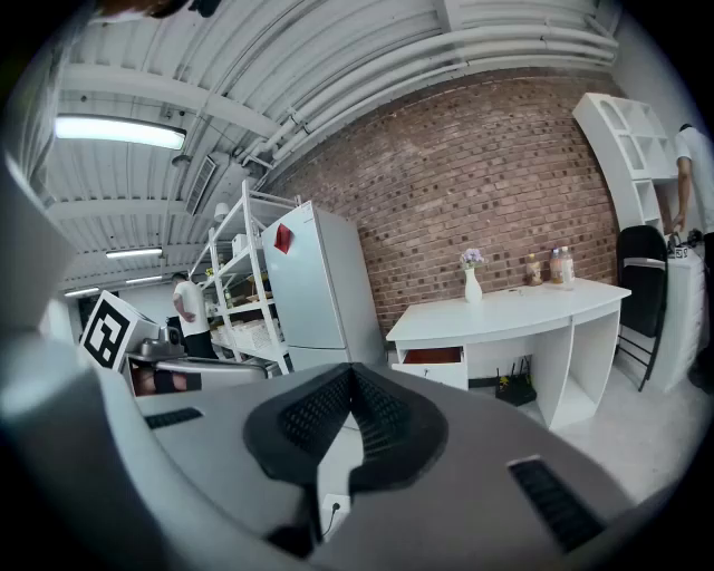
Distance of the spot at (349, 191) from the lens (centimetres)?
About 141.2 centimetres
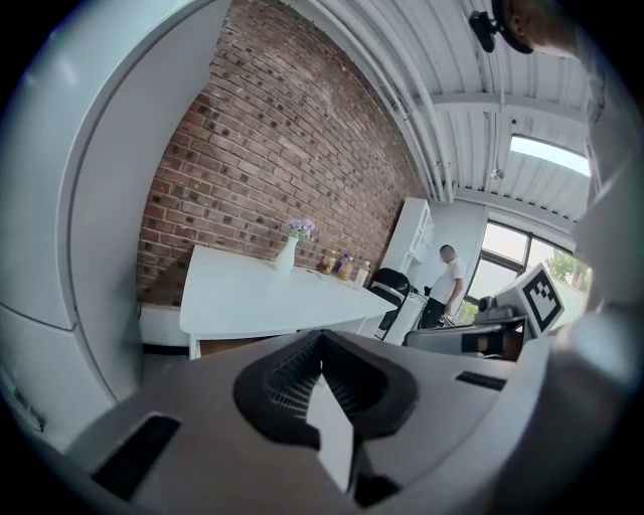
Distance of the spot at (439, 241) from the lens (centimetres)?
About 241.5 centimetres
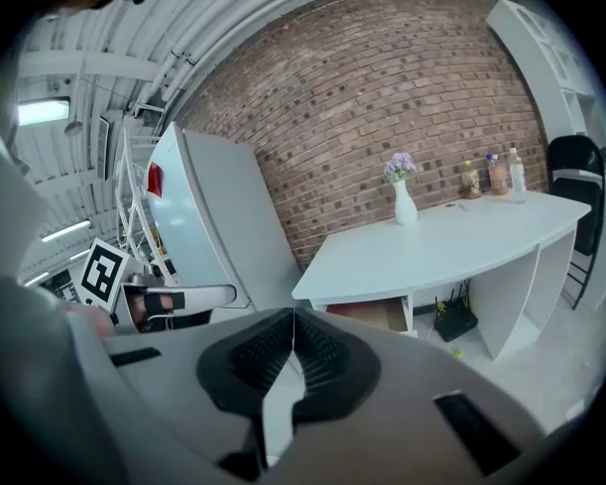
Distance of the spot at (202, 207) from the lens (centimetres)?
About 50.2 centimetres
